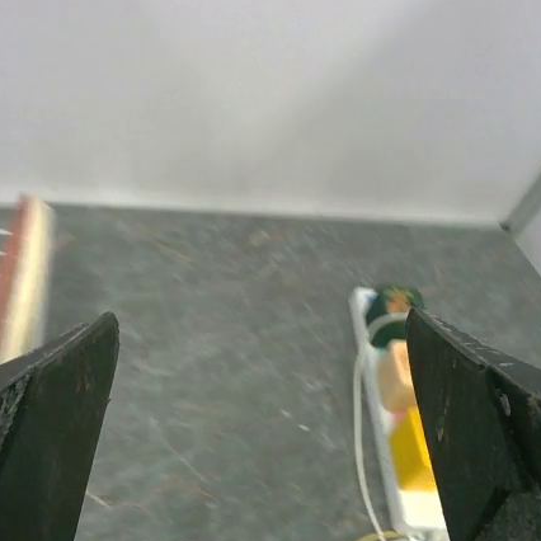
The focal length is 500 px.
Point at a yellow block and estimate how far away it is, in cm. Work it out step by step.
Location: (409, 451)
Edges: (402, 418), (418, 491)
Span in pixels = √((418 − 402)² + (491 − 418)²) = 75 px
Physical span ≈ 7.1 cm
Depth = focal length × physical span / span in pixels = 500 × 7.1 / 75 = 47.3 cm
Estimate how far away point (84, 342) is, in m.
0.12
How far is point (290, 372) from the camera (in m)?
0.59
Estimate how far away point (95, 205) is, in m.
0.70
